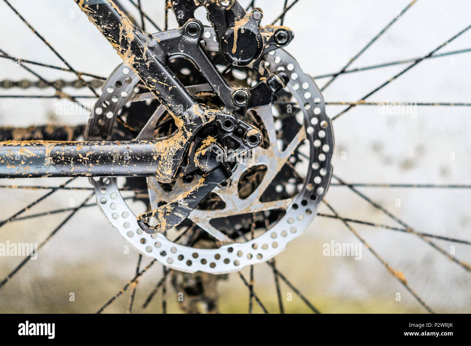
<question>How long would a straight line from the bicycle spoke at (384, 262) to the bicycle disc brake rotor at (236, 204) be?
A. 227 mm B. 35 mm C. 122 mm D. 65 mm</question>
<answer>C</answer>
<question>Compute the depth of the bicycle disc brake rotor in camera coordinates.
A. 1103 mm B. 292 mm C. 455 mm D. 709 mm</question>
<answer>B</answer>
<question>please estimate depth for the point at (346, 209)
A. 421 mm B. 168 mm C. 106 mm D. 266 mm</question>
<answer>A</answer>
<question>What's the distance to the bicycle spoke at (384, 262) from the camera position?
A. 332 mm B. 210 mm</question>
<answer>A</answer>
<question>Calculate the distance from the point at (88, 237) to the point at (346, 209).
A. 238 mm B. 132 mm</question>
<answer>A</answer>
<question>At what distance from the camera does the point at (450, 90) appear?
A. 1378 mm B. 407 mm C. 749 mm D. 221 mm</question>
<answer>B</answer>
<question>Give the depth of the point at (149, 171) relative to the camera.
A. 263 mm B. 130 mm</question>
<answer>A</answer>
